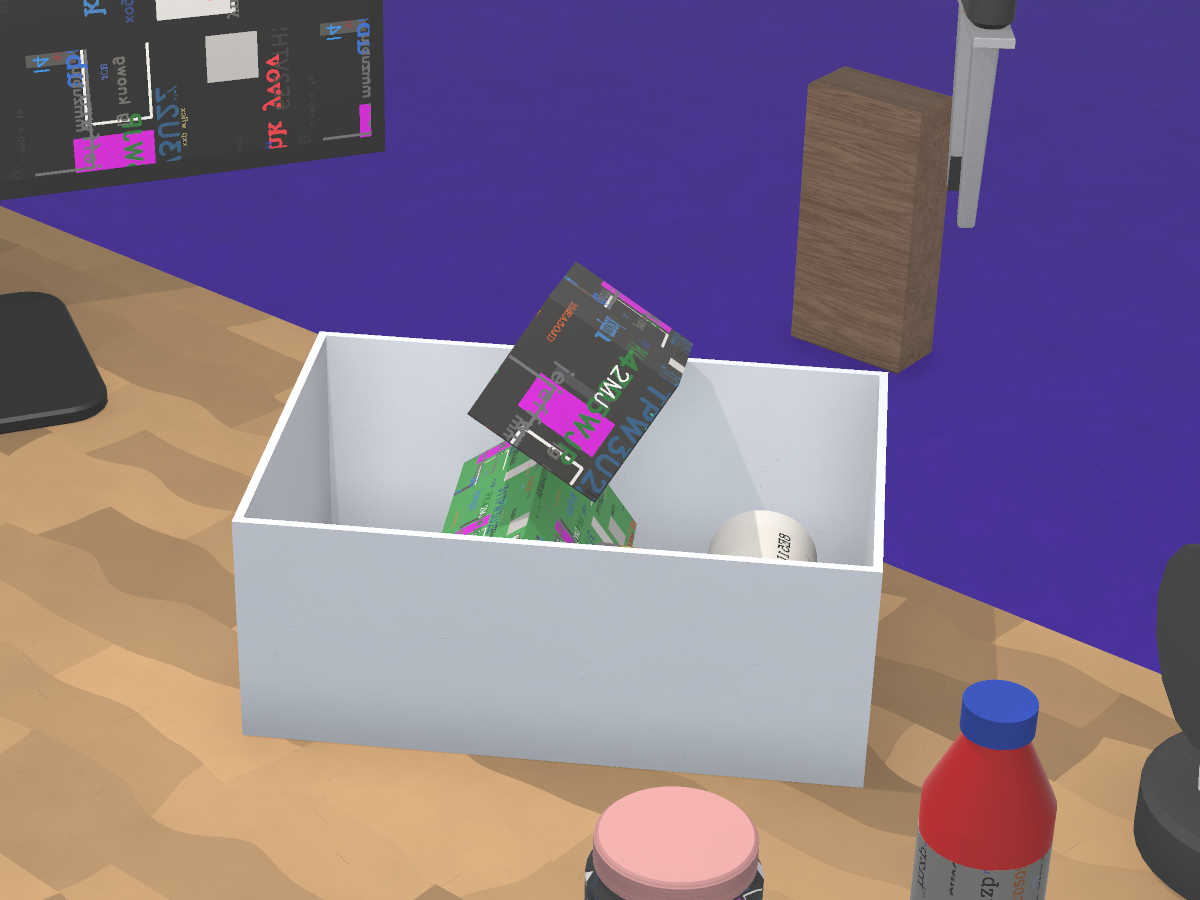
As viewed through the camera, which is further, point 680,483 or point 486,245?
point 486,245

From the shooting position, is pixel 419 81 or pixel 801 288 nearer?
pixel 801 288

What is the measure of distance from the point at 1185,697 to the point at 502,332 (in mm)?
2265

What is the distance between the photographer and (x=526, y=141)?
3935 millimetres

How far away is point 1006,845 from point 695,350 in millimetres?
2327

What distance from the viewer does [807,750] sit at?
122.5cm

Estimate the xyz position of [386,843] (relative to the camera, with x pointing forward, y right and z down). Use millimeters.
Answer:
(1185, -98, 180)

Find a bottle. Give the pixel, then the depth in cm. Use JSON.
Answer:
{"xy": [987, 805], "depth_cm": 102.2}

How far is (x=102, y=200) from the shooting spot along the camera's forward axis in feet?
12.145

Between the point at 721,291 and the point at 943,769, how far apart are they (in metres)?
2.476

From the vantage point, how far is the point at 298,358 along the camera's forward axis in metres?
1.607

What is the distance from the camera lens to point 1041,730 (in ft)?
4.188

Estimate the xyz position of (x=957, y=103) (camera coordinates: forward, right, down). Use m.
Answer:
(1.535, 0.212, -0.205)

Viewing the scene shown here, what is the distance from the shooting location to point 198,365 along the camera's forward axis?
1.596 meters

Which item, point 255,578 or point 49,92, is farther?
point 49,92

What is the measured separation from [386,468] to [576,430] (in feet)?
0.693

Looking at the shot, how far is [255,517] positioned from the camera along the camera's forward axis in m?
1.228

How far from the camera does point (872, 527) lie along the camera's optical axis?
1249 millimetres
